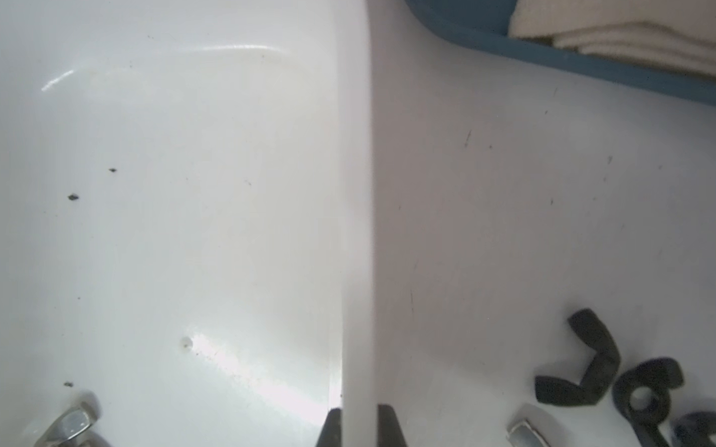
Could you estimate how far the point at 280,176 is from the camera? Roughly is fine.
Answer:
Depth: 12 centimeters.
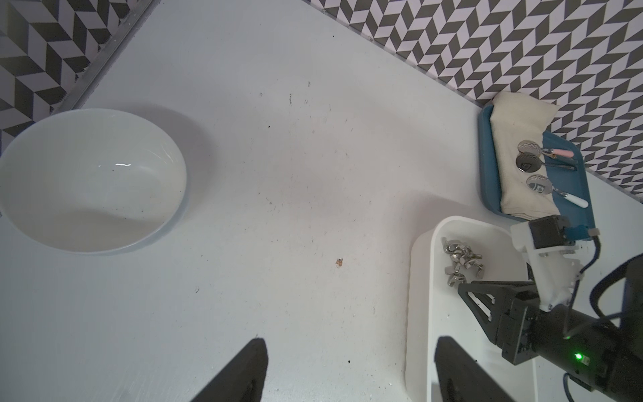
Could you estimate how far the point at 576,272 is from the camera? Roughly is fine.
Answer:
Depth: 23 centimeters.
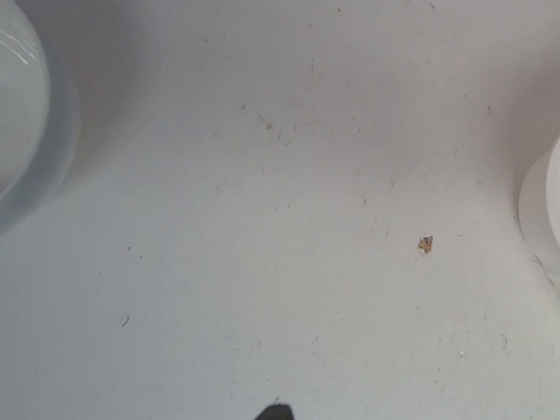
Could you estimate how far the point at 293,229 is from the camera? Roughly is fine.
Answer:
Depth: 25 centimeters.
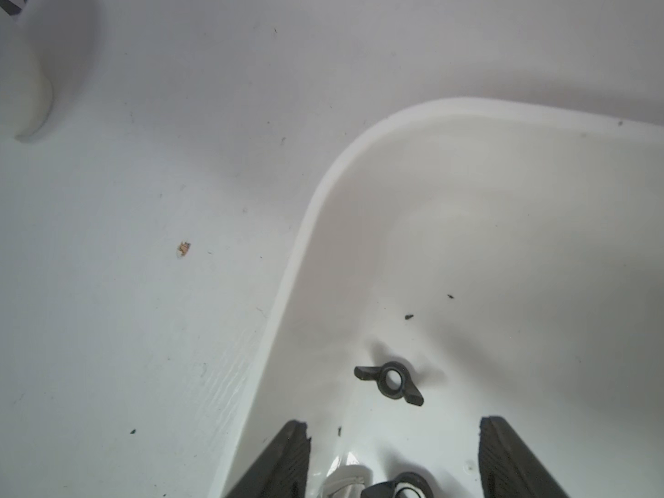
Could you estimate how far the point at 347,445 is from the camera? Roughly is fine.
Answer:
Depth: 15 centimeters.
